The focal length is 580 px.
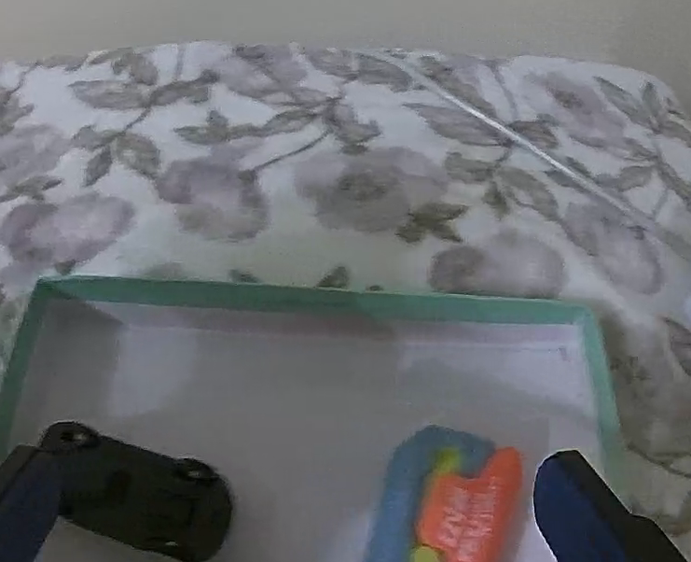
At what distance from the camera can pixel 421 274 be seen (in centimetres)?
26.3

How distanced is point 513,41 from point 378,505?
1.080 ft

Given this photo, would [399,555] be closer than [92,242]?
Yes

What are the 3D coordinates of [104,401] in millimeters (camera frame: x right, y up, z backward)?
(-95, -49, -212)

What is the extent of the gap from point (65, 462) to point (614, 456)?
7.74 inches

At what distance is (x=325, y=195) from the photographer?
0.283 meters

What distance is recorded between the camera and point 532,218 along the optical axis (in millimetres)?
287

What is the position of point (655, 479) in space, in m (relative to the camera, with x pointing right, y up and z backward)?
(0.137, -0.085, -0.215)

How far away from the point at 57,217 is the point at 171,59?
0.462 ft

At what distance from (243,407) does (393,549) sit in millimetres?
80

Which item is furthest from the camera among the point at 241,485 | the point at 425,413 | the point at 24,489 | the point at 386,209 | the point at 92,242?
the point at 386,209

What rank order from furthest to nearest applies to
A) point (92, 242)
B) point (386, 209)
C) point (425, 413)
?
point (386, 209), point (92, 242), point (425, 413)

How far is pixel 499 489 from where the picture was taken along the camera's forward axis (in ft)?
0.610

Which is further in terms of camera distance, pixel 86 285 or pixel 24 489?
pixel 86 285

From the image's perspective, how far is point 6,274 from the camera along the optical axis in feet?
0.796

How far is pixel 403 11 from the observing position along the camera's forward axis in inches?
14.17

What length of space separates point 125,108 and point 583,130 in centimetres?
28.3

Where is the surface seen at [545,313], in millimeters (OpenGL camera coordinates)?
(83, -13, -228)

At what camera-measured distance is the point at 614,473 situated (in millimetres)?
189

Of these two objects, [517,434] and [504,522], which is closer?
[504,522]

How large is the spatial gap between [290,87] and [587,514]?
0.985ft

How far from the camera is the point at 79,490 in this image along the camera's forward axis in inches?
6.61

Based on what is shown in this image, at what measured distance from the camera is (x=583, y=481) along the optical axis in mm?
89
